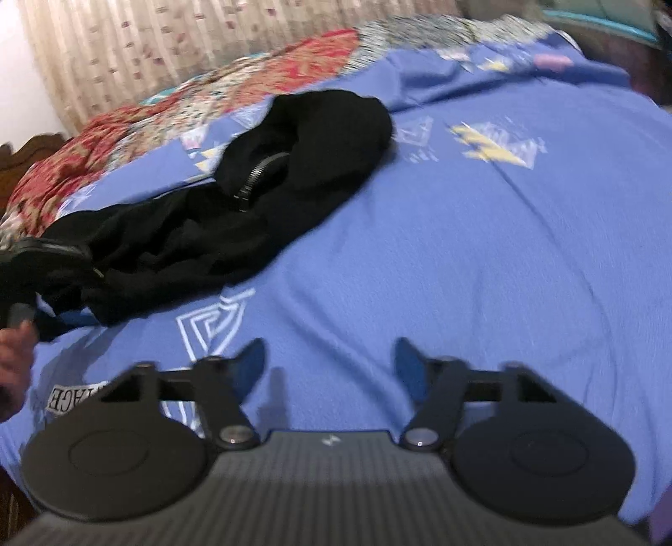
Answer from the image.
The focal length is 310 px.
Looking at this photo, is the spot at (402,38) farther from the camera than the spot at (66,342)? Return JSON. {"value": true}
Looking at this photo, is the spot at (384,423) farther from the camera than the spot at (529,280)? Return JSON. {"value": false}
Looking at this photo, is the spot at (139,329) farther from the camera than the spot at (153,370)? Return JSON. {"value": true}
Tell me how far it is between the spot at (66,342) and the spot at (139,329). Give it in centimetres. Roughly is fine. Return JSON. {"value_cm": 15}
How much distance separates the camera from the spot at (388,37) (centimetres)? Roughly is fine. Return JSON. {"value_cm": 63}
